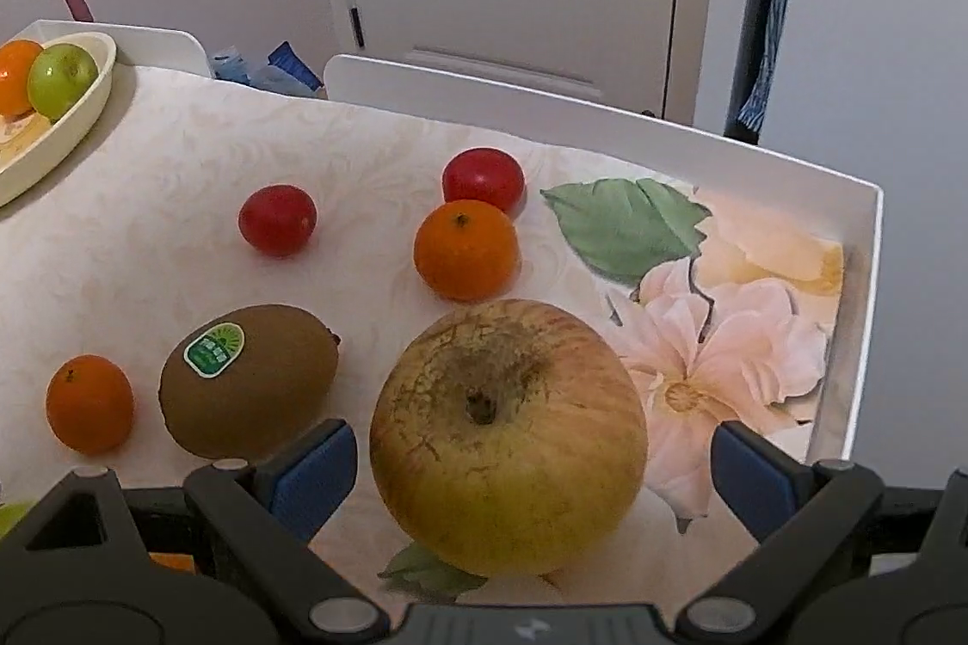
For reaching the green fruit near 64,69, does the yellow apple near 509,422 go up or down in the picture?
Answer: up
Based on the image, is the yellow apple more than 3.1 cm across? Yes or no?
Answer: yes
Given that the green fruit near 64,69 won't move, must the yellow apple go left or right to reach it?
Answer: left
